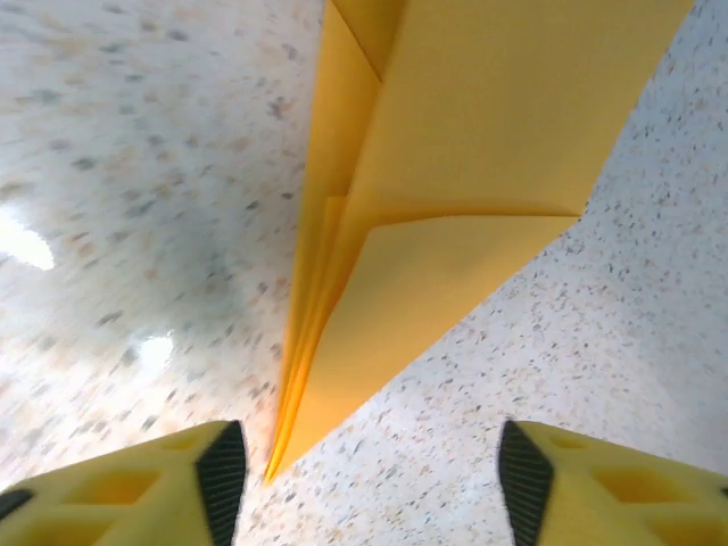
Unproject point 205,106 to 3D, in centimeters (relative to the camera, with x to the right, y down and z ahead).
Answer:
(-3.3, -3.5, 9.1)

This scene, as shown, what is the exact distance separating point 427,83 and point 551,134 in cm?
4.6

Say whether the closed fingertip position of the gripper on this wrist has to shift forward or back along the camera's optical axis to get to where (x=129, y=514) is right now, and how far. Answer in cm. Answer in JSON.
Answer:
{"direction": "back", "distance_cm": 3.5}

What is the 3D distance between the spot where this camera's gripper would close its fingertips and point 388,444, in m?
0.079

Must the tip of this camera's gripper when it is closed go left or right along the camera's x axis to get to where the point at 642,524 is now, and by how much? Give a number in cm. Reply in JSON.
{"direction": "right", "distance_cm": 3.4}

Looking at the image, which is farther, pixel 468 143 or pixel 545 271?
pixel 545 271

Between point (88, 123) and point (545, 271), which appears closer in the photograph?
point (88, 123)

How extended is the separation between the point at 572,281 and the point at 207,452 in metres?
0.143

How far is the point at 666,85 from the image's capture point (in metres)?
0.142

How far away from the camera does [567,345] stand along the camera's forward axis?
18.6cm

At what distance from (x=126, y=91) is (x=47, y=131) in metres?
0.016

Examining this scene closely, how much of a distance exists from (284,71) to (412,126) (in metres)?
0.032

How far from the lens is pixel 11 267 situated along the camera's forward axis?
0.089m

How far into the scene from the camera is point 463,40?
0.332ft

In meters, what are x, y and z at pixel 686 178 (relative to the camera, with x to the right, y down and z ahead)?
(0.122, -0.038, 0.168)

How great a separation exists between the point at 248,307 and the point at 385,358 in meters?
0.048

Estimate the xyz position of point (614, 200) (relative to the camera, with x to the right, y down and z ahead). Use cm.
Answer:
(8.9, -2.7, 15.7)

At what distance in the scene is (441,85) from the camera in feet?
0.341

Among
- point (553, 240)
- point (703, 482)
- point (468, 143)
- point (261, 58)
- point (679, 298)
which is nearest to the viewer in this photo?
point (703, 482)

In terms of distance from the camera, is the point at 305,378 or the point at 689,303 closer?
the point at 305,378

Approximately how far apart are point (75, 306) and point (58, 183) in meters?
0.028

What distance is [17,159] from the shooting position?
0.082 meters

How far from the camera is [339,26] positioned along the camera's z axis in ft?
0.306

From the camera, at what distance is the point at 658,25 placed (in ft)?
0.419

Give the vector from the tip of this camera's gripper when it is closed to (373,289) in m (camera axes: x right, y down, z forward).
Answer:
(0.001, -0.031, 0.030)

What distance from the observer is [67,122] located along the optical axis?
82 mm

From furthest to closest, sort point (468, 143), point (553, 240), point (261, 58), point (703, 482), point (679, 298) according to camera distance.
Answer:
point (679, 298) → point (553, 240) → point (468, 143) → point (261, 58) → point (703, 482)
